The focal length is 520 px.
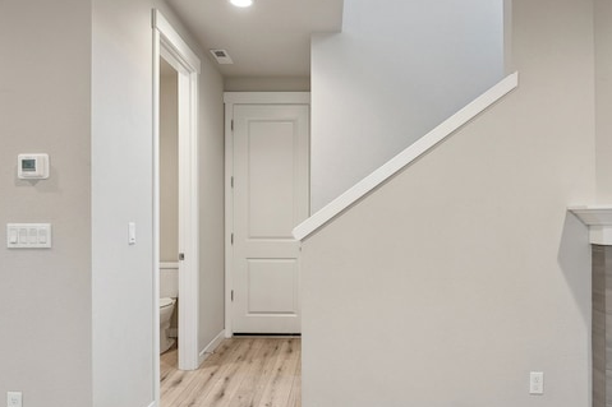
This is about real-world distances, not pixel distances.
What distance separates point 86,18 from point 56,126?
1.53 feet

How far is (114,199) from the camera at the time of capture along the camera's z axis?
8.02ft

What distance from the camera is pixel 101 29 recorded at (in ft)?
7.65

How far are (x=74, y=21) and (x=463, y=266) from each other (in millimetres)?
2005

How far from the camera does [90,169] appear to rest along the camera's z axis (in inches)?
86.8

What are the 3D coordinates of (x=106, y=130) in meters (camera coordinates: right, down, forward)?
(-0.88, -0.32, 2.37)

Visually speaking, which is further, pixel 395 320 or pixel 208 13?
pixel 208 13

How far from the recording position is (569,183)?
7.88 feet

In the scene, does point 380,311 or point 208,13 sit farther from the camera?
point 208,13

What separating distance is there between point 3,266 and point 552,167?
8.12 ft

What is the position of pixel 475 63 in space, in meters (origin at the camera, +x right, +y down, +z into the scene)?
(1.22, -1.00, 3.69)

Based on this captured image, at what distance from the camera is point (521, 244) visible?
2.40 metres

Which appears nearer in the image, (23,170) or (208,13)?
(23,170)

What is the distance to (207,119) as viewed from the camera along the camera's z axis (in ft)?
14.1

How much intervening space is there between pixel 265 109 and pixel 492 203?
9.66 ft

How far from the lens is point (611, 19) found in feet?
7.77

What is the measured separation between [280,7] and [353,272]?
1.82 m

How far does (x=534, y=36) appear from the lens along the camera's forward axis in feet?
8.08

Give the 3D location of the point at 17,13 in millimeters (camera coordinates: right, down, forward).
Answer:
(-1187, -782, 2233)

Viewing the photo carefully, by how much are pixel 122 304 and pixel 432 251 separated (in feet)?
4.94

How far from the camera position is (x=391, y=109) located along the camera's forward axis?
12.1 ft
